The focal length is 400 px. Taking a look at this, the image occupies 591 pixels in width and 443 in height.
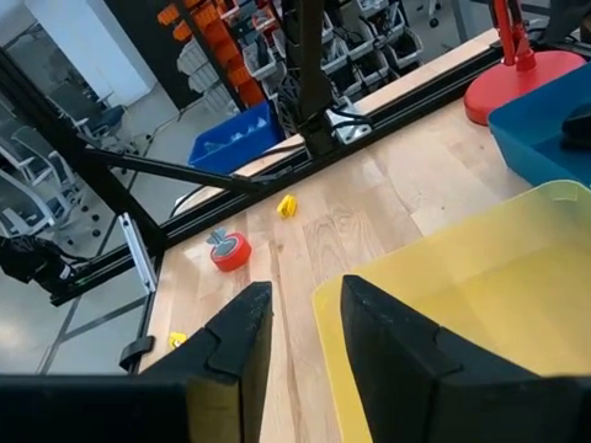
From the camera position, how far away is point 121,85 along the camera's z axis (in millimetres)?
4659

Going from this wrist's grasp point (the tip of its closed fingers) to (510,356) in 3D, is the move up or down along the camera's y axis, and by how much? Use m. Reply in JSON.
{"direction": "down", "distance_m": 0.091}

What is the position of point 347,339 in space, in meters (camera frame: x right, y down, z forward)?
(0.013, 0.029, 0.099)

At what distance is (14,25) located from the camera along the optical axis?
424.0cm

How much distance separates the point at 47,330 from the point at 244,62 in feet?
6.67

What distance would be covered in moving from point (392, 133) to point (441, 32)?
2.42m

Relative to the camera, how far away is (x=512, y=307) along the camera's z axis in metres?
0.37

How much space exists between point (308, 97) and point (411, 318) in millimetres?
563

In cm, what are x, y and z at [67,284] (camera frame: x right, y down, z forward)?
(-46.3, 12.8, 77.2)

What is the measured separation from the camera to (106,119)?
4.44 metres

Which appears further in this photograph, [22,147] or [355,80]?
[22,147]

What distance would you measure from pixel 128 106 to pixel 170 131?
0.76 m

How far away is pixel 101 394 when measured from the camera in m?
0.03

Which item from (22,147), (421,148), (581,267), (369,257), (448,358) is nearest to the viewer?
(448,358)

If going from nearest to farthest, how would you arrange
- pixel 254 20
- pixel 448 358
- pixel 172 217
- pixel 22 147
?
1. pixel 448 358
2. pixel 172 217
3. pixel 254 20
4. pixel 22 147

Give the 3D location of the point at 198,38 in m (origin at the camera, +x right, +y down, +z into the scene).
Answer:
(-0.586, -1.102, 2.374)

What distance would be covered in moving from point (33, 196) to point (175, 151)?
1.33 m

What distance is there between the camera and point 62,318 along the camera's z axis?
2.39m

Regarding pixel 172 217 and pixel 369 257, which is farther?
pixel 172 217

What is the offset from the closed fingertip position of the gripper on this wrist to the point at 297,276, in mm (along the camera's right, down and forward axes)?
(-1, 53, 421)

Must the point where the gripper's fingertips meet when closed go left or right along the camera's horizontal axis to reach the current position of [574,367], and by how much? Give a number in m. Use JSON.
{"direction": "right", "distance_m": 0.207}

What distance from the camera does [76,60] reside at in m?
4.43

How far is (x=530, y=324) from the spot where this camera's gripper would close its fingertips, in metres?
0.32

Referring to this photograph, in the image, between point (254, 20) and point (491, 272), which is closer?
point (491, 272)

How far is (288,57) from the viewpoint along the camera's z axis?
0.55 meters

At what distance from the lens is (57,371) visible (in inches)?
78.52

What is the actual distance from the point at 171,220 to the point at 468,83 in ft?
1.90
